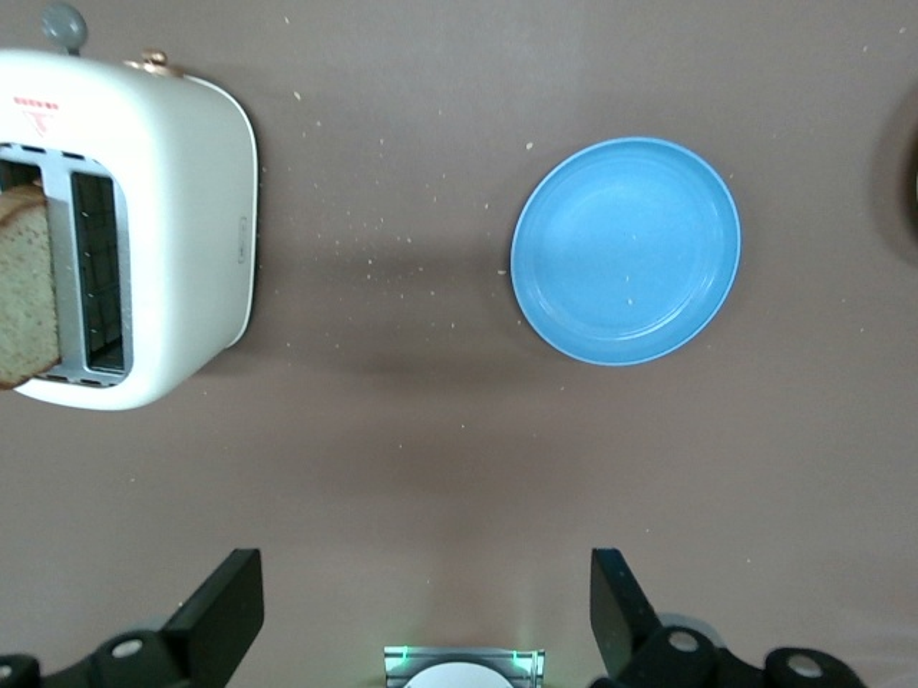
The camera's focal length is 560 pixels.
the blue plate or the white toaster nearer camera: white toaster
estimated width of the blue plate (m): 0.200
